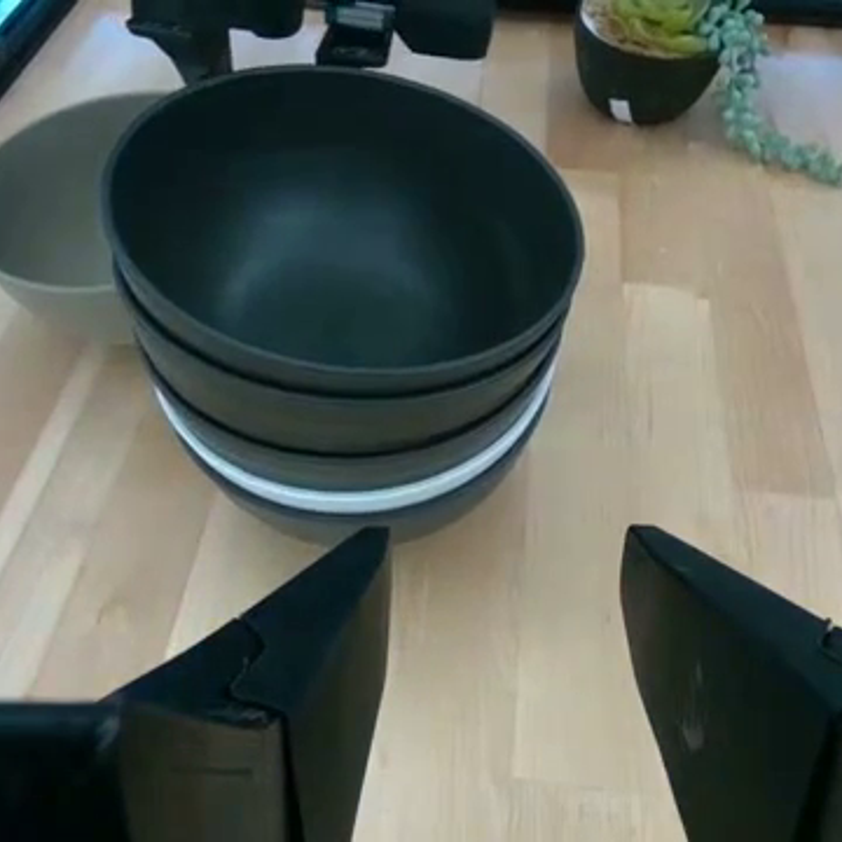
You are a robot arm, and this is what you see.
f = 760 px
### In 3D, how far are the fingertips from the top black bowl at (344, 223)?
222 millimeters

### The dull grey-green bowl at (26, 211) is to the right of the end effector, true?
No

### Suppose you drive the end effector forward by 400 millimeters. Would you still come up short of the dull grey-green bowl at (26, 211)?
No

